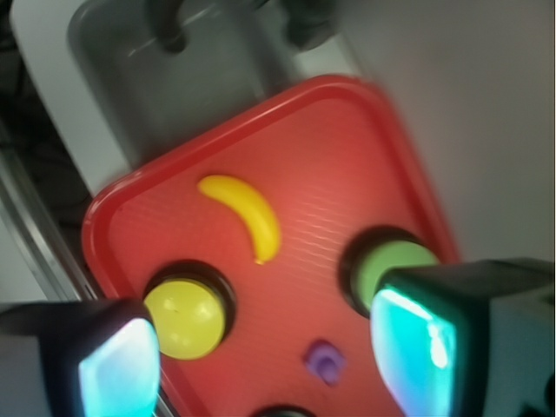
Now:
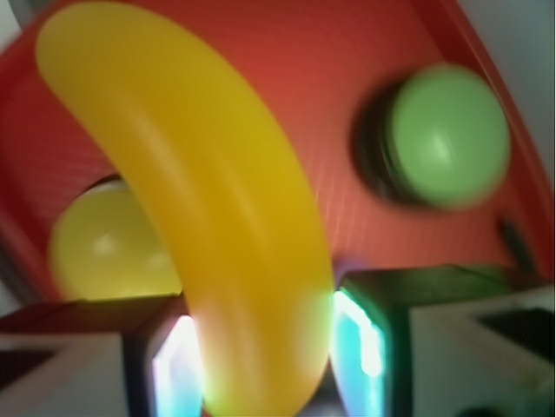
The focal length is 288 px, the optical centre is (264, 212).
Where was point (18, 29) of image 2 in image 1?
[127, 166]
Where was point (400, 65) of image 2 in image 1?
[377, 224]
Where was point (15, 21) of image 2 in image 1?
[123, 159]
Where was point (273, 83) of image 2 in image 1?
[291, 228]
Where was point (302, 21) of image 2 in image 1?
[316, 190]
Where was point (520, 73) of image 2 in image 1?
[467, 233]
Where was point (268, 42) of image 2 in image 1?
[292, 201]
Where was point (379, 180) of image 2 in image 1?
[349, 296]
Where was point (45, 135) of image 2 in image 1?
[141, 237]
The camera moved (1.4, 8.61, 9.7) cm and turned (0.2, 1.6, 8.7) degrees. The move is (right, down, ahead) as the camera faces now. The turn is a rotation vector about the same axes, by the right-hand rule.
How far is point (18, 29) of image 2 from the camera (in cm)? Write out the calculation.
Same point in image 1: (127, 166)
Lens distortion: too large to triangulate
Estimated depth ≈ 14.7 cm
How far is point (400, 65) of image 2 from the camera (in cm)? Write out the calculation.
Same point in image 1: (377, 224)
Lens distortion: too large to triangulate
Estimated depth ≈ 16.8 cm
